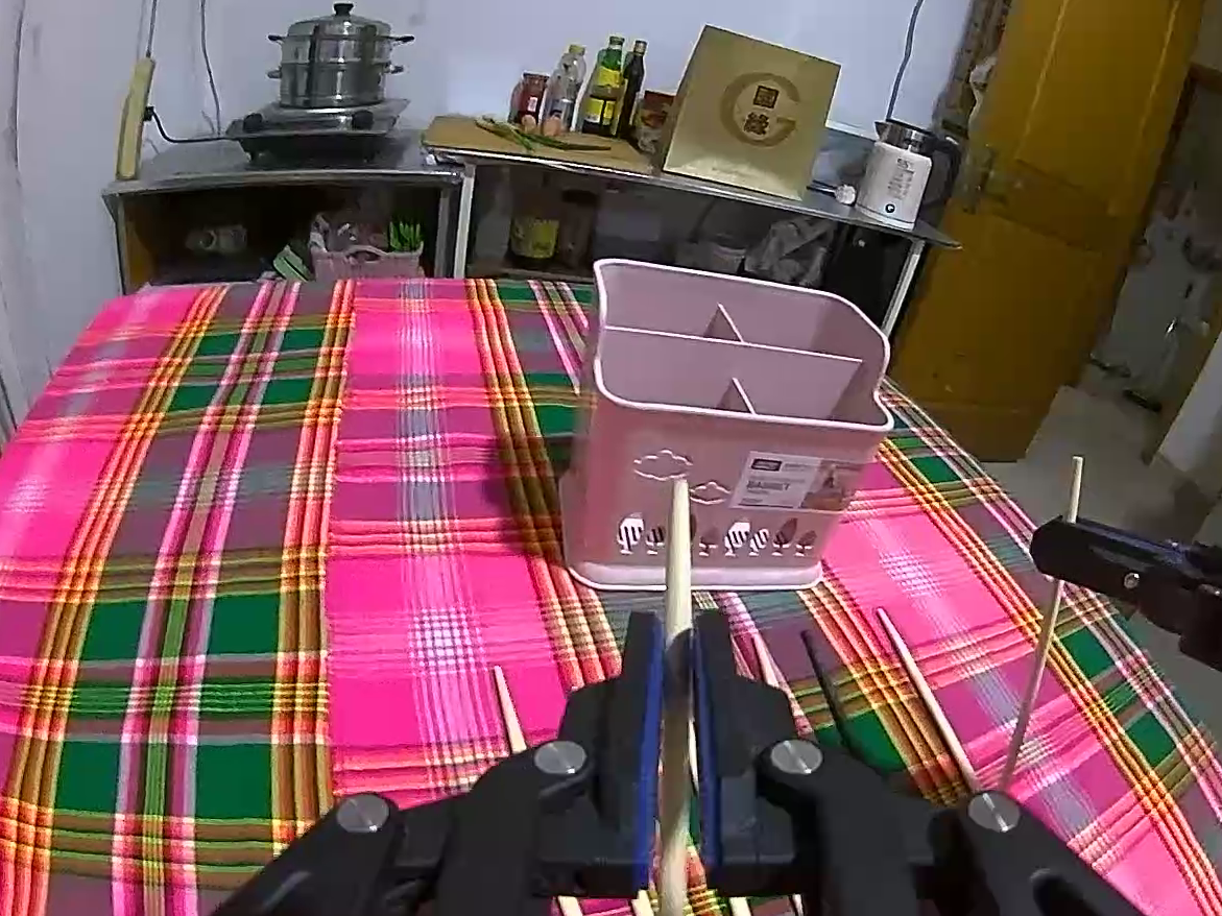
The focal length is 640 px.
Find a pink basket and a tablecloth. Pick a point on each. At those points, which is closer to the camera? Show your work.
Pink basket: pixel (735, 466), depth ≈ 29.3 cm
Tablecloth: pixel (161, 581), depth ≈ 24.3 cm
Depths: 24.3 < 29.3
Answer: tablecloth
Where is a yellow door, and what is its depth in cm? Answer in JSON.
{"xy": [1057, 164], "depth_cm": 135.7}
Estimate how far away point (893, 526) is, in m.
0.419
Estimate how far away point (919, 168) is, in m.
1.210
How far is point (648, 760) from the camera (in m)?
0.081
